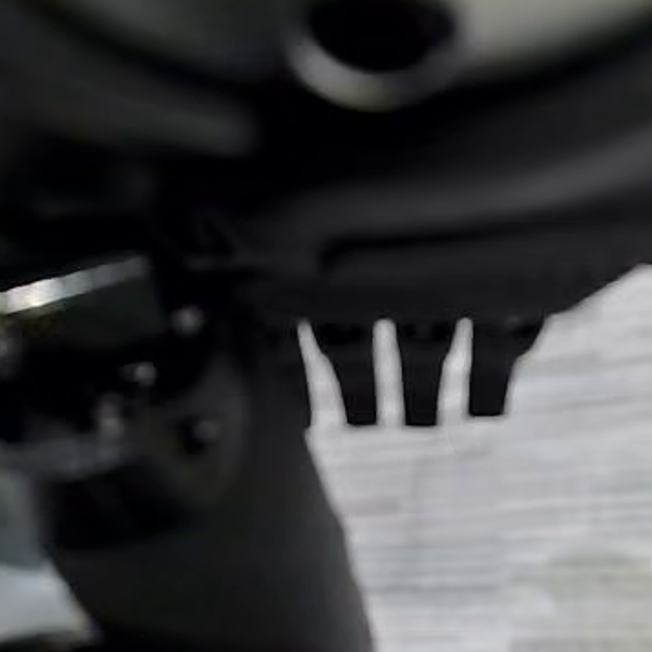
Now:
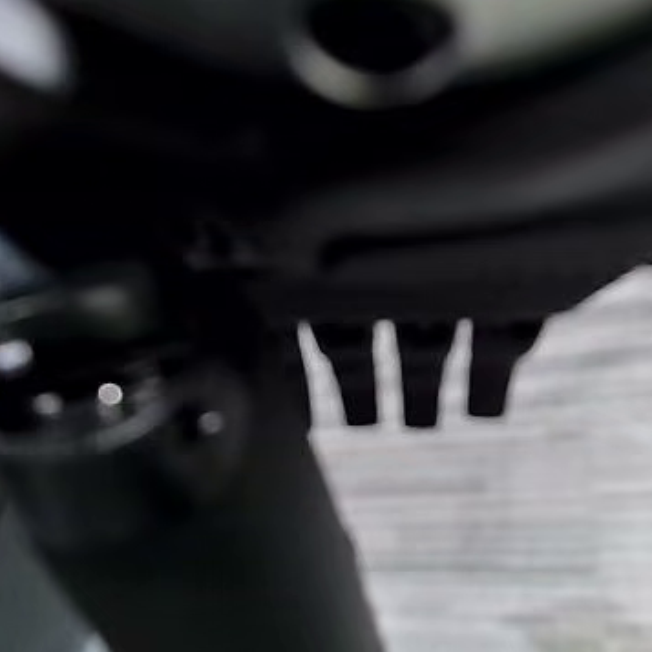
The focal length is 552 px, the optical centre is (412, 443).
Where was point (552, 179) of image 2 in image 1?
on the gripper
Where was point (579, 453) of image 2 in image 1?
[487, 470]
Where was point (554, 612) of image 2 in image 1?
[461, 631]
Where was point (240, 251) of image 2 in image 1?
on the gripper
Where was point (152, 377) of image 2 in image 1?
on the gripper
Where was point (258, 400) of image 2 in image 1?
on the gripper
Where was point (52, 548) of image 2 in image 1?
on the gripper
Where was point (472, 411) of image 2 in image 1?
on the gripper
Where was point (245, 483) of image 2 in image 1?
on the gripper
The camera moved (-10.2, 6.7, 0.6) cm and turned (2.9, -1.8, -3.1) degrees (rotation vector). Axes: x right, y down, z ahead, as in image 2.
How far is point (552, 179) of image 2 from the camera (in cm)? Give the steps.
Same point in image 1: it moves with the camera, so can't triangulate
Estimated depth ≈ 5.2 cm
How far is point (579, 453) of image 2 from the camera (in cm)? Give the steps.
Same point in image 1: (487, 470)
Lens distortion: small
With the camera's turn undone = (487, 470) rotated by (-2.9, 1.8, 3.1) degrees = (503, 503)
Shift in x = 503 - 579 = -76 px
Pixels from centre = 503 - 412 = 91 px
Depth = (focal length × move right - pixels from centre × move ahead) / shift = (552 × (-10.2) - 91 × 0.6) / (-76) = (-5630.4 - 54.6) / (-76) = -5685 / (-76) = 74.8 cm
